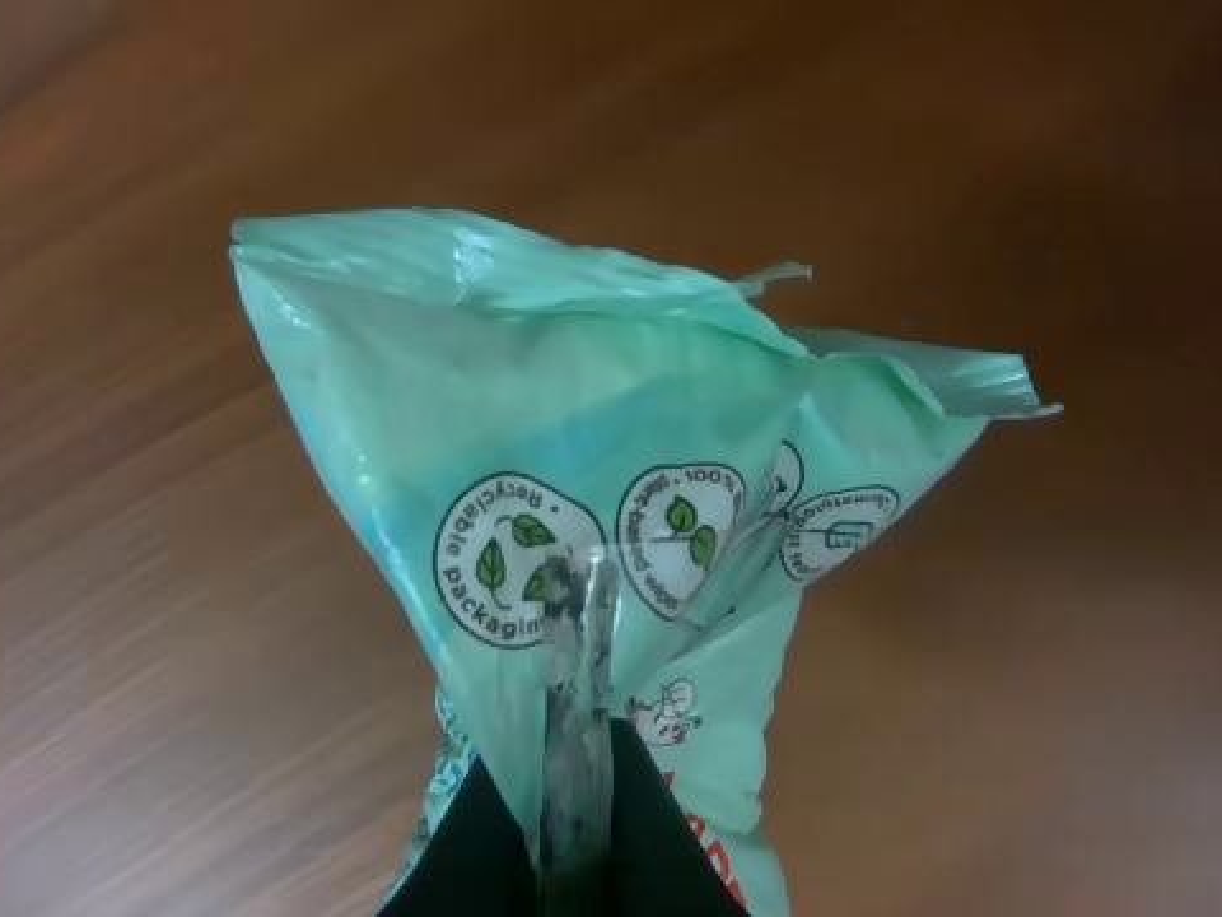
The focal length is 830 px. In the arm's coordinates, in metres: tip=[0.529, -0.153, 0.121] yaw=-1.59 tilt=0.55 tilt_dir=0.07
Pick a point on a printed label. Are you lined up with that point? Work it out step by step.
Printed label: at (510, 518)
Spot straight below the gripper: (592, 641)
Offset right in the picture ≈ -0.006 m
Offset up in the picture ≈ 0.027 m
Picture right, in the arm's axes = (cos(yaw), sin(yaw)) = (cos(-1.59), sin(-1.59)) = (-0.019, -1.000)
Picture up, in the arm's axes = (-sin(yaw), cos(yaw)) = (1.000, -0.019)
Move = offset right × picture right + offset up × picture up = -0.006 × (-0.019, -1.000) + 0.027 × (1.000, -0.019) = (0.027, 0.005) m
Target = tip + move = (0.529, -0.153) + (0.027, 0.005) = (0.556, -0.148) m
Length of the move = √(0.027² + 0.005²) = 0.027 m
Lined up (within 0.02 m)? 0.027 ≥ 0.02, so no
